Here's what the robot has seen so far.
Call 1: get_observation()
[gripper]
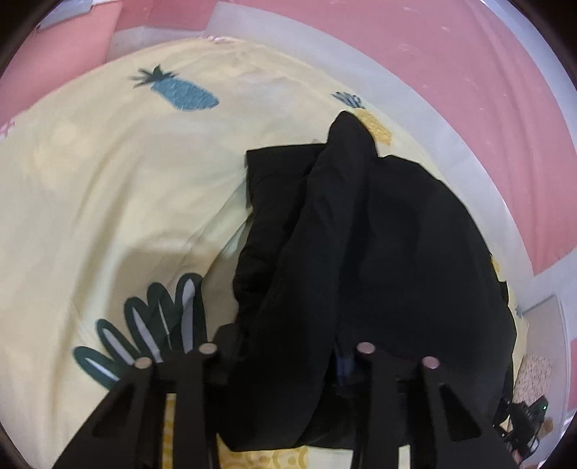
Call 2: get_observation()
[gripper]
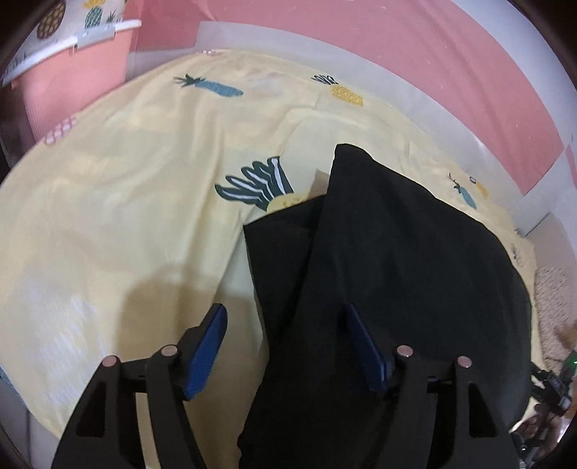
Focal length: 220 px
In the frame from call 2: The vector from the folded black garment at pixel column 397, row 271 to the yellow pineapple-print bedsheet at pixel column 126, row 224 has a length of 23 cm.
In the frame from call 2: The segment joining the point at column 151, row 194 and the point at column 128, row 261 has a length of 7 cm.
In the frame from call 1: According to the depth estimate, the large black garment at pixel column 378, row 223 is 19 cm from the camera.
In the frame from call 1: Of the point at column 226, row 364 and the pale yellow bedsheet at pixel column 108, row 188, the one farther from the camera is the pale yellow bedsheet at pixel column 108, row 188.
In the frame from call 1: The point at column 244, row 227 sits 19 cm from the camera.
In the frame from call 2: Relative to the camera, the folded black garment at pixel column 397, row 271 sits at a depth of 17 cm.
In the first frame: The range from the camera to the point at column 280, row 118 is 30 cm.
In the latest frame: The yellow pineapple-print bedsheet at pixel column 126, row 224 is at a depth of 16 cm.
